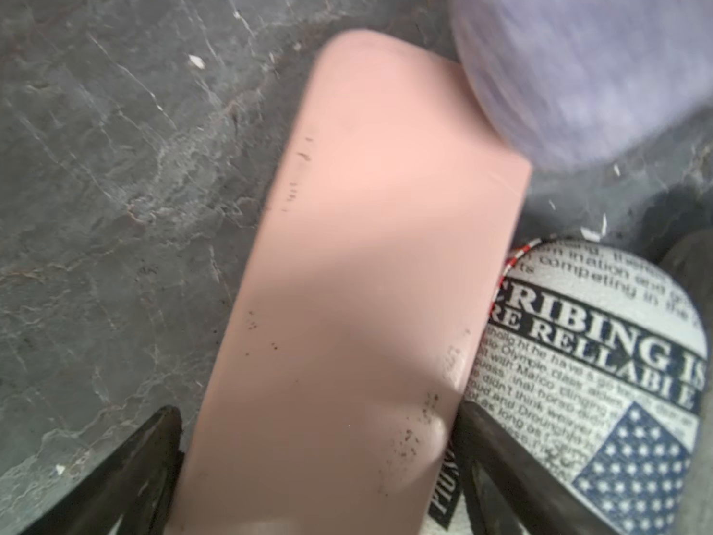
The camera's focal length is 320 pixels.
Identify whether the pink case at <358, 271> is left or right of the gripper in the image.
From what I can see, right.
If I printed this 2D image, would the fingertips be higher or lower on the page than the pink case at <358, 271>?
In the 2D image, the fingertips appear lower than the pink case at <358, 271>.
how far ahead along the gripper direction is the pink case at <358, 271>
1.1 cm more.
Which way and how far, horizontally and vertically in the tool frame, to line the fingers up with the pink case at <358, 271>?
It's 1.1 cm to the right and 4.4 cm up in the gripper's frame.
